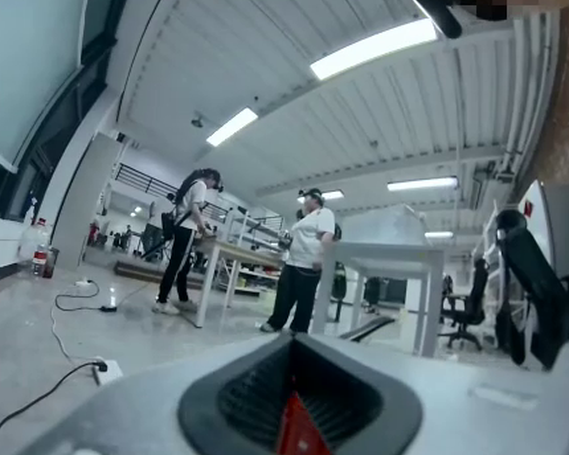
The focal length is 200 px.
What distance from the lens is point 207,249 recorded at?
167.0cm

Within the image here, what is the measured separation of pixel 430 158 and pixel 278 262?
2888 millimetres

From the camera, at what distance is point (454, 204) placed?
11.821ft

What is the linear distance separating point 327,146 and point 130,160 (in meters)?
4.987

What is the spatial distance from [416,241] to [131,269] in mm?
3734

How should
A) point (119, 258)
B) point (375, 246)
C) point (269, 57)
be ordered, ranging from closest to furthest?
point (375, 246) < point (269, 57) < point (119, 258)

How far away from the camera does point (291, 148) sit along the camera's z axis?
11.347 ft

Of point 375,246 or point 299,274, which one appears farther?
point 299,274

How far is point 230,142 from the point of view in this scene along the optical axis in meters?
3.523

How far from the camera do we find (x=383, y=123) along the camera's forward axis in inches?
97.03

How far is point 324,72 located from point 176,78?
6.724 ft

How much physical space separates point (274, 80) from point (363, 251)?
2.393 meters

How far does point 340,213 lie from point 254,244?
2470mm

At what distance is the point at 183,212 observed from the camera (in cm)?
174.6

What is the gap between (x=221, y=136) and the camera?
284.5 cm

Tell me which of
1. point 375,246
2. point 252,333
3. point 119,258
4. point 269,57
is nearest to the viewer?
point 375,246

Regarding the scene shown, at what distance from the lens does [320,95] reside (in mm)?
2285

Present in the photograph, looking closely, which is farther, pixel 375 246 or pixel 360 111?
pixel 360 111

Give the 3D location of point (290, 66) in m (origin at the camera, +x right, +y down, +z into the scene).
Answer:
(0.064, -1.857, 1.967)

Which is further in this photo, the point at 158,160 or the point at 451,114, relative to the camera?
the point at 158,160

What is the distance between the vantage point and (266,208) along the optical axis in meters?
5.503

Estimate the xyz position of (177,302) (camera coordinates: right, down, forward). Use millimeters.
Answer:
(-1076, 746, 1796)

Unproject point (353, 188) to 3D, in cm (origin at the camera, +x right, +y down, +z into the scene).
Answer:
(153.6, -87.5, 426.7)
